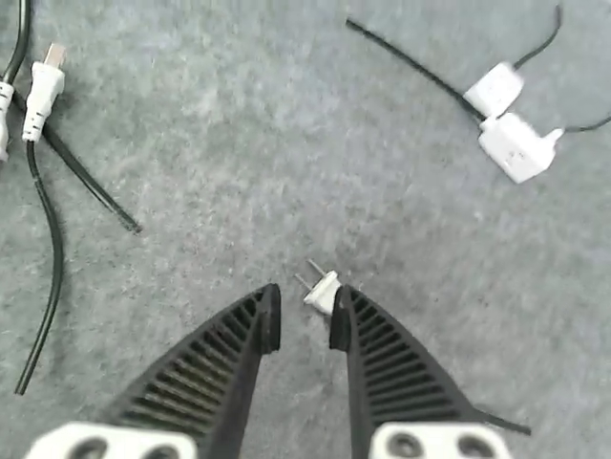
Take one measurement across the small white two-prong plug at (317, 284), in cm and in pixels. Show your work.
Actual size ~ 2.4 cm
Endpoints: (308, 304), (324, 271)
Apparent size = sqrt((324 - 308)**2 + (304 - 271)**2) = 37 px
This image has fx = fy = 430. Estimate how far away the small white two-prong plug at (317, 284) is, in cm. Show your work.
Depth = focal length * actual size / apparent size = 430 * 2.4 / 37 = 27.9 cm
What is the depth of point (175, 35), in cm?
27.1
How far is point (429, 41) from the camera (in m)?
0.342
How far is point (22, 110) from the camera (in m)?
0.230
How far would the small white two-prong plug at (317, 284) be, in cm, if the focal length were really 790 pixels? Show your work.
Depth = focal length * actual size / apparent size = 790 * 2.4 / 37 = 51.2 cm
